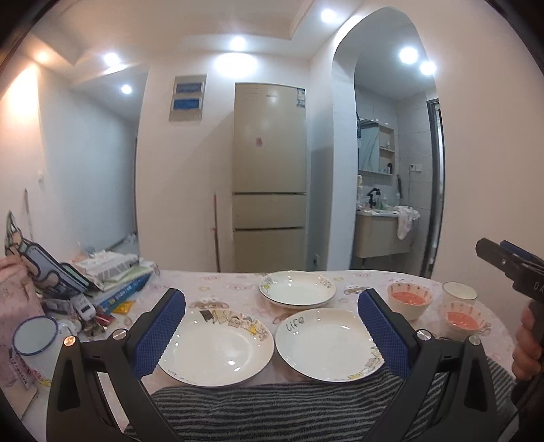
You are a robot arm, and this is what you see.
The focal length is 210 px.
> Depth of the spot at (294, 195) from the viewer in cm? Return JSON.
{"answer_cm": 145.5}
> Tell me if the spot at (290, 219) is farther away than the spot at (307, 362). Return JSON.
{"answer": true}
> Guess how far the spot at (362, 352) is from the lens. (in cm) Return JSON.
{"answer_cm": 29.4}
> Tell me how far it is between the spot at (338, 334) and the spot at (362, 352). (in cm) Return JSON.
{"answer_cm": 6.6}
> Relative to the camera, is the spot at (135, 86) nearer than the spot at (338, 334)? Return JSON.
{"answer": false}
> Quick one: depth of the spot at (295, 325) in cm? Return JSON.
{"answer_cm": 37.7}
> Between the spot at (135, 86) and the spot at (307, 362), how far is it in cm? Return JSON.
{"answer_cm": 312.2}
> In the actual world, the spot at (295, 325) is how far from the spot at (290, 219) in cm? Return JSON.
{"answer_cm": 114.0}
